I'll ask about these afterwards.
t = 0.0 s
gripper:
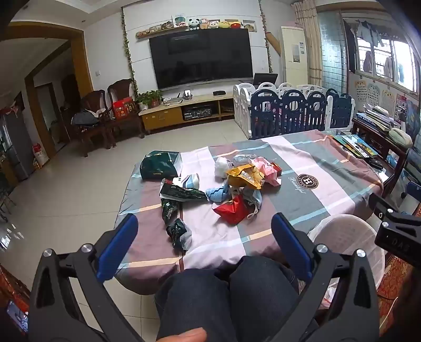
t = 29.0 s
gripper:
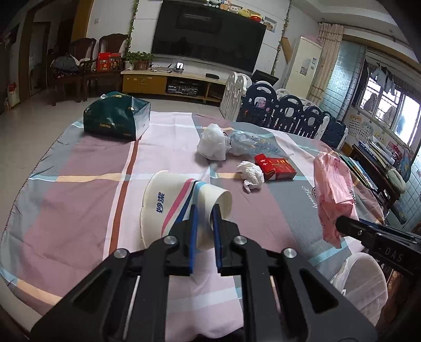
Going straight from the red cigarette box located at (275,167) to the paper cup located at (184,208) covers 27.1 centimeters.
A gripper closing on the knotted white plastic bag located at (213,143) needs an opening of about 6.3 centimeters.
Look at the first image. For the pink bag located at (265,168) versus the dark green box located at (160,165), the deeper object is the dark green box.
